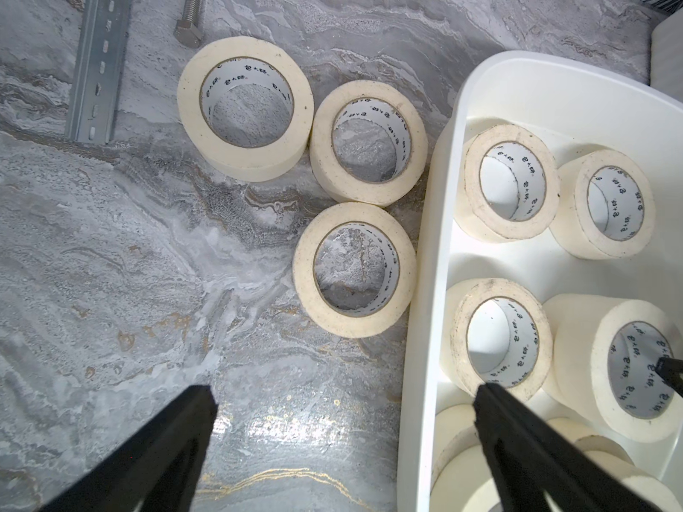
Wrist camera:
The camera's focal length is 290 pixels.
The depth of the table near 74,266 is 25 cm.
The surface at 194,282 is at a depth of 26 cm.
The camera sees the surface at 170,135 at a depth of 27 cm.
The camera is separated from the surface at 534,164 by 30 cm.
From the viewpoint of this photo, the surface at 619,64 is 38 cm away.
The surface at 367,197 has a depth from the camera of 26 cm.
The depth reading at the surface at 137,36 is 27 cm.
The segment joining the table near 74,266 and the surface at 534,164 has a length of 45 cm.
